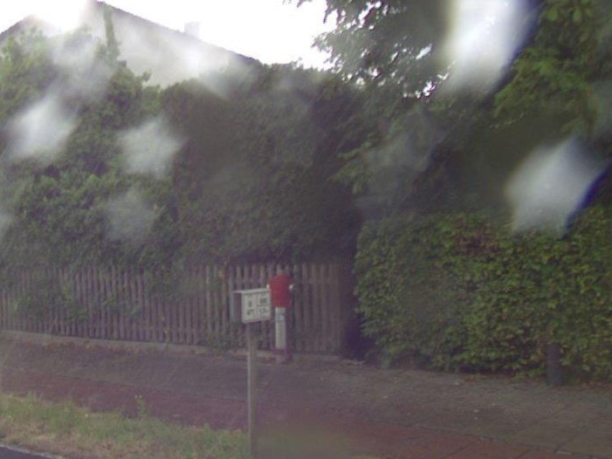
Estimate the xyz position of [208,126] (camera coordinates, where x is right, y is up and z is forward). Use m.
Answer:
(-1.14, 1.16, 10.21)

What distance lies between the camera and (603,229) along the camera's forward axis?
336 inches

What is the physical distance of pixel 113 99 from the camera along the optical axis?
12997 millimetres

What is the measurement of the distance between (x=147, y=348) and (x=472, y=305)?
13.6ft

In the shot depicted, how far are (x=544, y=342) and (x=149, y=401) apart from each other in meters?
4.96

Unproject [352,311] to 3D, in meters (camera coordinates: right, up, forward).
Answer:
(0.47, -0.90, 10.14)

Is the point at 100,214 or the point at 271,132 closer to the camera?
the point at 271,132

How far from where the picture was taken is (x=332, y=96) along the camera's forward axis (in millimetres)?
10040

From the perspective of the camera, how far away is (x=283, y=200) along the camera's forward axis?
32.9 feet

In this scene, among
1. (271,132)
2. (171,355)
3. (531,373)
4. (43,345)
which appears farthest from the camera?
(43,345)

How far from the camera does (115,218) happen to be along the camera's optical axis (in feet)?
36.5

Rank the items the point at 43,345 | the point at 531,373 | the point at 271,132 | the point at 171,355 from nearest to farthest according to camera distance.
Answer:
the point at 531,373 < the point at 271,132 < the point at 171,355 < the point at 43,345

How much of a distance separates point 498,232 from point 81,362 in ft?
18.2

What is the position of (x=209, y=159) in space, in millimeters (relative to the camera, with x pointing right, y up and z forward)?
(-1141, 804, 10322)

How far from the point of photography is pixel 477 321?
9.08 m

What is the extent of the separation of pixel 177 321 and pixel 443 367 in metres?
3.32

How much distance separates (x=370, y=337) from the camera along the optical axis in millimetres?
11071

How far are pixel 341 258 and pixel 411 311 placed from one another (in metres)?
1.18

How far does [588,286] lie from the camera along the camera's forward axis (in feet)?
28.3

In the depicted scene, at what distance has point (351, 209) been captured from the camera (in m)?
10.9

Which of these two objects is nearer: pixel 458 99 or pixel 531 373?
pixel 531 373

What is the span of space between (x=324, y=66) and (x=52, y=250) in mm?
4329

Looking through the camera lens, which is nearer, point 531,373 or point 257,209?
point 531,373
